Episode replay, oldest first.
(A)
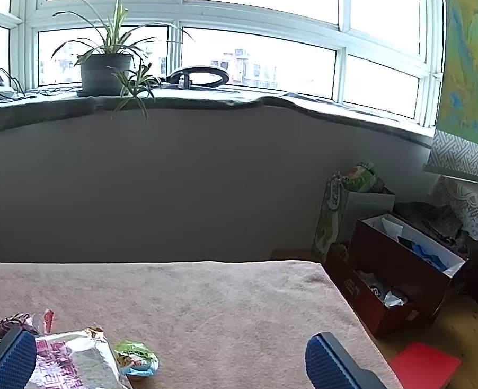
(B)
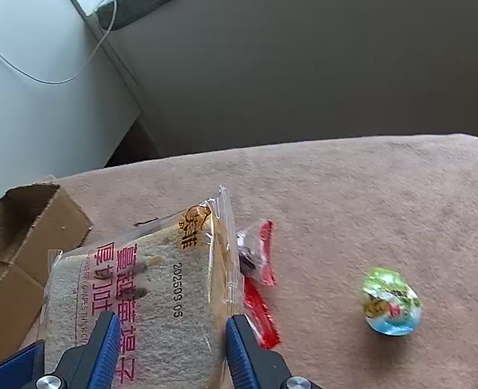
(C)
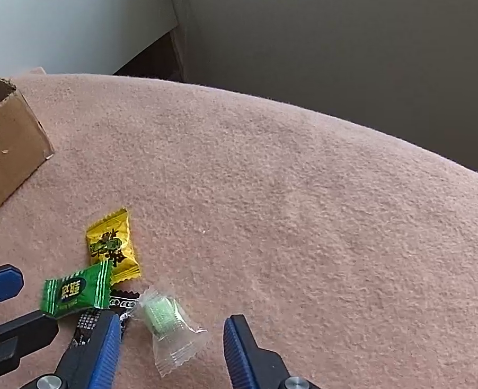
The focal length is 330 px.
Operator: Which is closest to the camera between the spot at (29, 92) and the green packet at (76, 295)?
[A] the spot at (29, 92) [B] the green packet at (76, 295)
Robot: B
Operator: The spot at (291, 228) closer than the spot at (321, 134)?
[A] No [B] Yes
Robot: B
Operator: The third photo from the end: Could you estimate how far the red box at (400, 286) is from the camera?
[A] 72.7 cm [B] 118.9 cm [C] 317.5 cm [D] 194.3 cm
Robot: A
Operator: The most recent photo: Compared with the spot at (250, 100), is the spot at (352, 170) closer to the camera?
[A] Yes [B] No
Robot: A
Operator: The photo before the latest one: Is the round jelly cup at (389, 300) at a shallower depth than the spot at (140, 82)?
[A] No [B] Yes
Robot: B
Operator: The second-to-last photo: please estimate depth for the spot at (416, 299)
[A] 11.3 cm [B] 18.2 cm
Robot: B
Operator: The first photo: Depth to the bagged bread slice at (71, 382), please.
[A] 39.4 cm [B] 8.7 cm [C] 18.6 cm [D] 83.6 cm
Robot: C
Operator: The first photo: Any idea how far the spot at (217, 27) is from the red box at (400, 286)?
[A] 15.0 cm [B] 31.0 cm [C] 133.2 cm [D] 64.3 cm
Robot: C
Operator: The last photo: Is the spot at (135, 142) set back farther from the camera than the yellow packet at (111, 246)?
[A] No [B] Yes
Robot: B
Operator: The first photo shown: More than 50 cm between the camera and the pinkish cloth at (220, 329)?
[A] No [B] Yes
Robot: A
